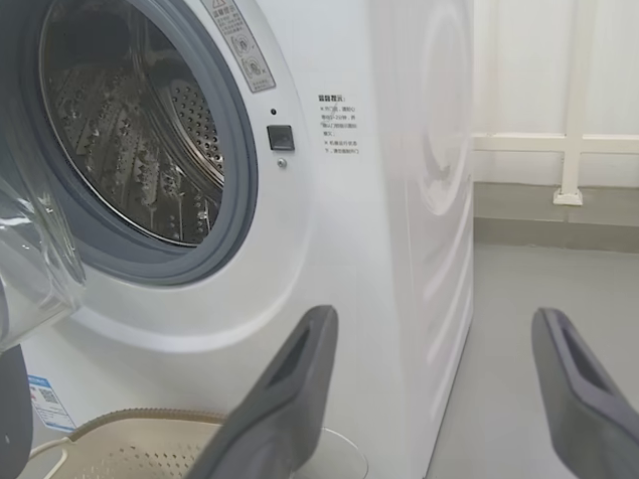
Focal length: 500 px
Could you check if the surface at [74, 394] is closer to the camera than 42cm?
no
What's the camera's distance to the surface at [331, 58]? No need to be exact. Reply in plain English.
The estimated depth of the surface at [331, 58] from the camera is 38cm.
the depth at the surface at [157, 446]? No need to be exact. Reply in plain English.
From the viewpoint of this photo, the surface at [157, 446] is 65cm away.
